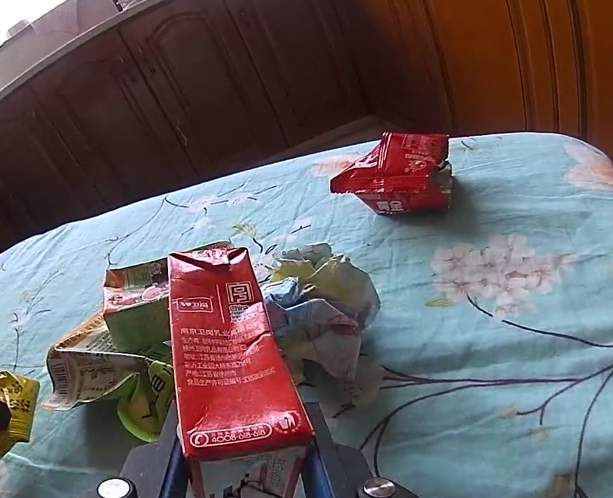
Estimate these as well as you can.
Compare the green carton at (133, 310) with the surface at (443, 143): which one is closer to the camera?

the green carton at (133, 310)

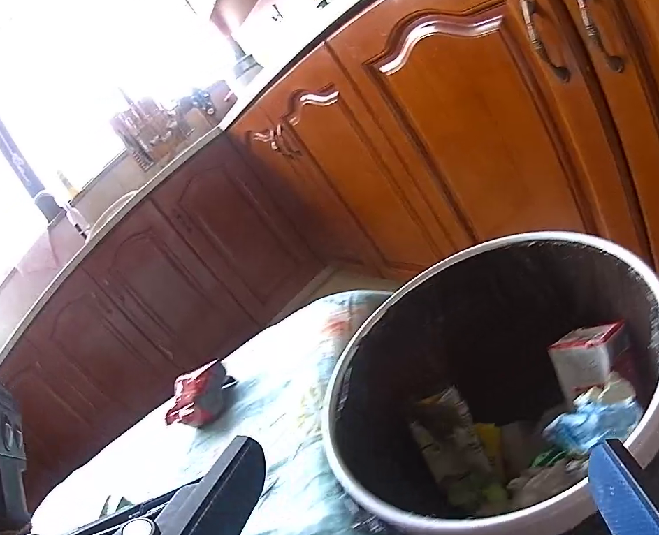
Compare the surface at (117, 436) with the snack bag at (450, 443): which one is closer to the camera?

the snack bag at (450, 443)

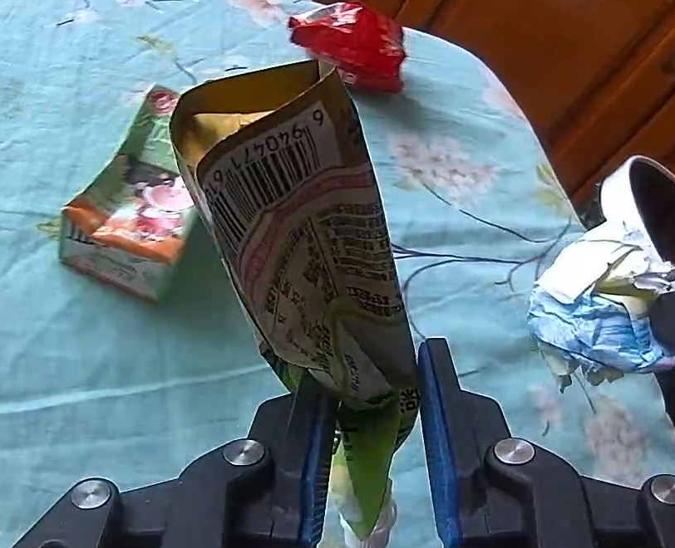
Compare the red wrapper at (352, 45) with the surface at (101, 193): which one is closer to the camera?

the surface at (101, 193)

